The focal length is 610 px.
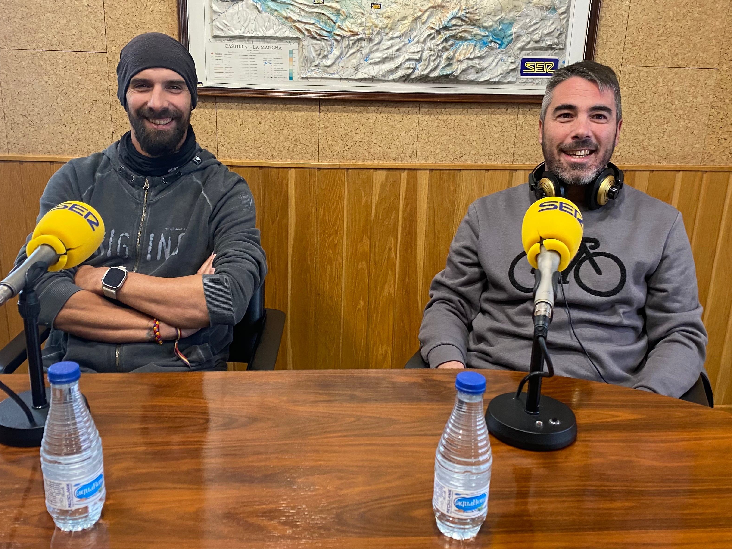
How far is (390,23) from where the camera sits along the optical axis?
2.19 meters

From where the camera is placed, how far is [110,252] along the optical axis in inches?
68.4

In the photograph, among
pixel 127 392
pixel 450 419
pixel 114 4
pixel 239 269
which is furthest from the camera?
pixel 114 4

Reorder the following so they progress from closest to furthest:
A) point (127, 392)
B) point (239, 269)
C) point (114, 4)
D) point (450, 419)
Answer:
point (450, 419) < point (127, 392) < point (239, 269) < point (114, 4)

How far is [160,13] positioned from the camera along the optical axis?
2149mm

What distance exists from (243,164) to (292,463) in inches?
61.5

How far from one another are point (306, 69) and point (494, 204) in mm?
916

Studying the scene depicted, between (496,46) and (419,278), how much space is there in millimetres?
938

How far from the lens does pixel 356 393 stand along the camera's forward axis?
1.15 metres

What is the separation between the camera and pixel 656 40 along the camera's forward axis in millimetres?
2305

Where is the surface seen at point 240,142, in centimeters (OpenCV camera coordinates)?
(-47, -50, 229)

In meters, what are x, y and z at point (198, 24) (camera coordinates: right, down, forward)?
(-0.59, -0.88, 2.15)

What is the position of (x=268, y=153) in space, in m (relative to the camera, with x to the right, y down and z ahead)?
(-0.37, -0.46, 2.31)

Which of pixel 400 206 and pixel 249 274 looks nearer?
pixel 249 274

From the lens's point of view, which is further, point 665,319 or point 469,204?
point 469,204

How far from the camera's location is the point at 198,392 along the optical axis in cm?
114

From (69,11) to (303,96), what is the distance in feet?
2.83

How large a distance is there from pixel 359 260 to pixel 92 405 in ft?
4.88

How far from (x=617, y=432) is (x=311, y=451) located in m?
0.53

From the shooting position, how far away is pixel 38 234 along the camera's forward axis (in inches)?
38.2

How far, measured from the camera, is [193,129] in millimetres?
2174

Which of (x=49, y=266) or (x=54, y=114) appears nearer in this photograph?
(x=49, y=266)

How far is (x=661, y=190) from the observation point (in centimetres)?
245
